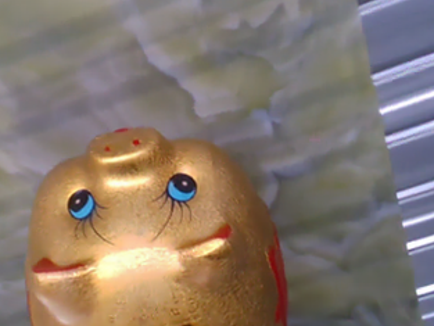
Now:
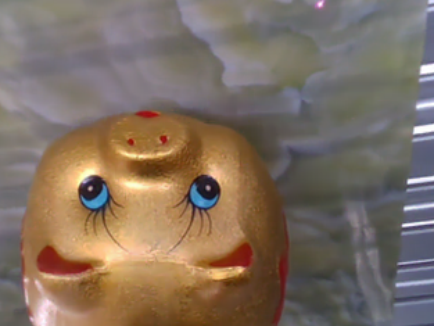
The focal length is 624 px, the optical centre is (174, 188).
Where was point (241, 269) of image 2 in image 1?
[222, 241]
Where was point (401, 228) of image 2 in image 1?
[408, 246]
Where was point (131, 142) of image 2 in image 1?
[107, 149]
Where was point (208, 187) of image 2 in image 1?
[185, 183]
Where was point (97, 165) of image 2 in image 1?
[82, 180]
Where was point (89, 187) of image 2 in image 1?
[77, 201]
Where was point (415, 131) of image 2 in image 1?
[391, 136]
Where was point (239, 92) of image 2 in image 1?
[212, 121]
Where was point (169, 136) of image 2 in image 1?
[141, 139]
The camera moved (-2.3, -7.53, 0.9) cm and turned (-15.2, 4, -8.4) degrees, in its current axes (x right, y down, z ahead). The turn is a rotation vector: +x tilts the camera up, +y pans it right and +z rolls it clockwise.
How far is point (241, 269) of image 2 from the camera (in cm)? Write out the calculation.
Same point in image 1: (222, 241)
Lens distortion: small
Without the rotation = (222, 241) rotated by (15.2, -4, 8.4) degrees = (182, 78)
Shift in y = 78 - 269 = -191 px
Pixels from centre = 78 - 188 = -110 px
Depth = (focal length * move down - pixels from centre * move ahead) / shift = (624 * (-7.53) - (-110) * 0.9) / (-191) = (-4698.72 - (-99)) / (-191) = -4599.72 / (-191) = 24.1 cm
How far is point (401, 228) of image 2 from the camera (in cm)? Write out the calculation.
Same point in image 1: (408, 246)
Lens distortion: small
Without the rotation = (408, 246) rotated by (15.2, -4, 8.4) degrees = (362, 110)
Shift in y = 110 - 228 = -118 px
Pixels from centre = 110 - 188 = -78 px
Depth = (focal length * move down - pixels from centre * move ahead) / shift = (624 * (-7.53) - (-78) * 0.9) / (-118) = (-4698.72 - (-70.2)) / (-118) = -4628.52 / (-118) = 39.2 cm
